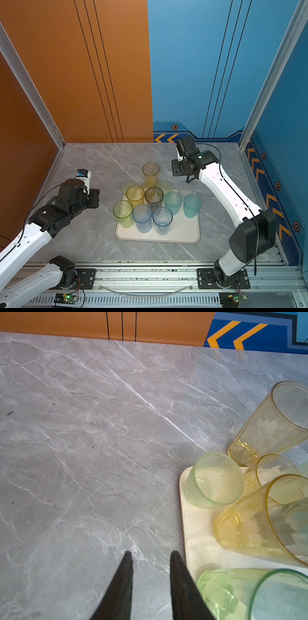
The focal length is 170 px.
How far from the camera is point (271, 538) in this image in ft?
0.526

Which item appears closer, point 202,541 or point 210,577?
point 210,577

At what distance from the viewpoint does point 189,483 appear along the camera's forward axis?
257 millimetres

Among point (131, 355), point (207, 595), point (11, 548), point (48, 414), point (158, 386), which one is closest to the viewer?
point (207, 595)

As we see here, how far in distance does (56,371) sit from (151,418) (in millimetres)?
240

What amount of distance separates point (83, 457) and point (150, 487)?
5.16 inches

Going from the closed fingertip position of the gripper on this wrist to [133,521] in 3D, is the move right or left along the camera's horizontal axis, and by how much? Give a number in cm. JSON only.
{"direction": "left", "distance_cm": 3.3}

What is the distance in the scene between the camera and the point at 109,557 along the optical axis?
0.260m

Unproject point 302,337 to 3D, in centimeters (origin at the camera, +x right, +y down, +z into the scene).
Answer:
(44.9, -36.5, 52.4)

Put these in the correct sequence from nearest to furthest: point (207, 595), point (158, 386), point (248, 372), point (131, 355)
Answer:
point (207, 595) < point (158, 386) < point (131, 355) < point (248, 372)

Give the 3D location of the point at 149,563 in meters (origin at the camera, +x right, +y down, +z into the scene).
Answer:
(-0.007, 0.137, 0.264)

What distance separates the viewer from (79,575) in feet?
0.808

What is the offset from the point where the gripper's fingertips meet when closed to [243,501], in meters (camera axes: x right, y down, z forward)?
(0.110, -0.009, 0.118)

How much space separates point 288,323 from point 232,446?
1.412 feet

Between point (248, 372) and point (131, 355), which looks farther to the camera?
point (248, 372)

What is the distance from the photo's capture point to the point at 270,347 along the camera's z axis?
0.540 metres

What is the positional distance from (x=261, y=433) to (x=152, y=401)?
0.738 feet

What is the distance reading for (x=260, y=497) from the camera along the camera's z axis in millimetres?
179

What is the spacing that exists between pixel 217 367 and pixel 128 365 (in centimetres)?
23.9

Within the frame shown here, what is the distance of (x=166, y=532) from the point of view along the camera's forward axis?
0.931 ft

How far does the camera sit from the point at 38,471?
0.963 feet

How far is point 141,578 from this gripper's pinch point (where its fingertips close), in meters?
0.191

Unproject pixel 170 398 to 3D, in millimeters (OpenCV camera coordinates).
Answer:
(37, -145, 396)

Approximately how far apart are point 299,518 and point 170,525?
0.175 meters

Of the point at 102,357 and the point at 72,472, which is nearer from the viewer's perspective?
the point at 72,472

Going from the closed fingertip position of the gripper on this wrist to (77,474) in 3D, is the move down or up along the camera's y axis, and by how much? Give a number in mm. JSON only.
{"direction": "up", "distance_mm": 35}

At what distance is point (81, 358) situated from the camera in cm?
40.8
